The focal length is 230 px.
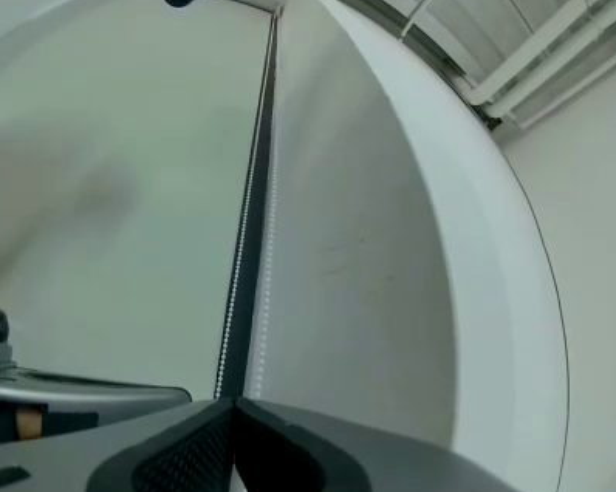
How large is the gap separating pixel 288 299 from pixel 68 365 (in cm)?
22.3

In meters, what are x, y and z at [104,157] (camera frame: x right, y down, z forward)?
(-0.248, -0.129, 0.223)

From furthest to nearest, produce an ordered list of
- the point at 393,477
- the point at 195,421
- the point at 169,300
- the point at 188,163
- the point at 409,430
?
the point at 188,163, the point at 169,300, the point at 409,430, the point at 195,421, the point at 393,477

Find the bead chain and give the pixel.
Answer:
[266,273]

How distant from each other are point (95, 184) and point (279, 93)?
39.4 cm

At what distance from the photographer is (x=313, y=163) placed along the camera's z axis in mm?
236

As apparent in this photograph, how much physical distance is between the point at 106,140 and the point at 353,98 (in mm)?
305

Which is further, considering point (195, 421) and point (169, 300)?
point (169, 300)

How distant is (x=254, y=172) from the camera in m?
0.35

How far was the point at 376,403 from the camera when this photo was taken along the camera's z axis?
112 millimetres

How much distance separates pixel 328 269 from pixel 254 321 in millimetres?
135

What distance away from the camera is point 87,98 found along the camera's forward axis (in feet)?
0.79

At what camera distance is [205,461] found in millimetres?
61

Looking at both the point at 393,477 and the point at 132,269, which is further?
the point at 132,269

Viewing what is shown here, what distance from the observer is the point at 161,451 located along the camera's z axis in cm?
4.3

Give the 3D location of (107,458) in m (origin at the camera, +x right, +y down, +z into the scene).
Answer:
(-0.051, 0.058, 0.031)

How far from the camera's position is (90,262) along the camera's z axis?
171 millimetres

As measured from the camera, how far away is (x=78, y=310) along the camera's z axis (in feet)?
0.48
